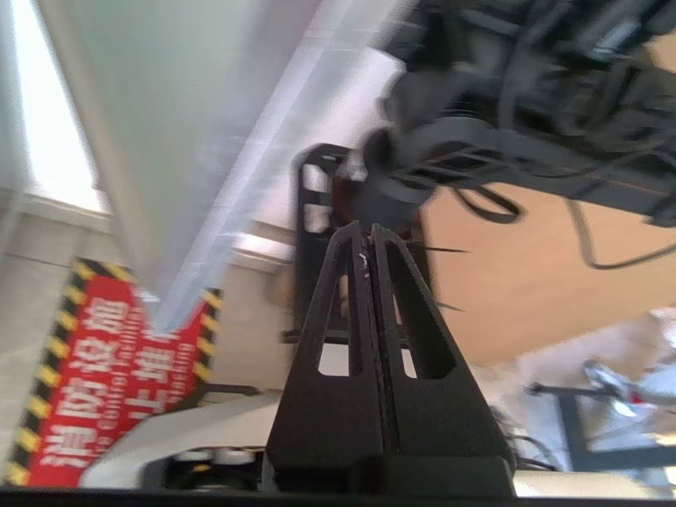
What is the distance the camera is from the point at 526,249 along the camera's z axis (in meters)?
1.17

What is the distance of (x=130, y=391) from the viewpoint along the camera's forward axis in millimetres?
1256

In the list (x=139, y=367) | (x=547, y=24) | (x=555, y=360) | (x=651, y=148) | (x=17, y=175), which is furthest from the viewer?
(x=555, y=360)

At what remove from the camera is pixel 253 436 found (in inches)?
40.89

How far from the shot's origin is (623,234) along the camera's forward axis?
104.5 centimetres

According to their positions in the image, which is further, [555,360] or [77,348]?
[555,360]

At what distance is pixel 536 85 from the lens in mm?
310

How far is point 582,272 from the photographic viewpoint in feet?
4.00

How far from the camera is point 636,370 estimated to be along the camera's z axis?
2680mm

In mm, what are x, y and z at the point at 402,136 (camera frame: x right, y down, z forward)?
(49, -88, 349)

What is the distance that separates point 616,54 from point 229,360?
4.367 ft

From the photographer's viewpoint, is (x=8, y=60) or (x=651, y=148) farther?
(x=8, y=60)

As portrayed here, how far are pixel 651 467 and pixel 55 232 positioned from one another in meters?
2.15

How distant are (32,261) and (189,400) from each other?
2.017ft

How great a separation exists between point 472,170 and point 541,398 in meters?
2.09

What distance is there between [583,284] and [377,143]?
3.649 ft

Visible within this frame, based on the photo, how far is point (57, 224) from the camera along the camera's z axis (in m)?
1.35

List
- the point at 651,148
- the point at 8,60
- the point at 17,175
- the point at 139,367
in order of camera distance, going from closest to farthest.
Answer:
the point at 651,148 → the point at 8,60 → the point at 17,175 → the point at 139,367

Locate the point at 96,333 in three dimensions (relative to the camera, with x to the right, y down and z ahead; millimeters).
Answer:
(-678, 224, 1277)

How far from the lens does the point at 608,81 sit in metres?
0.30

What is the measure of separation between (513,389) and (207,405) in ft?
4.87

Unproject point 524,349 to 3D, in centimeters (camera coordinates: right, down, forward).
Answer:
(69.5, 35.7, 173.1)

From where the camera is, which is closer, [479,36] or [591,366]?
[479,36]
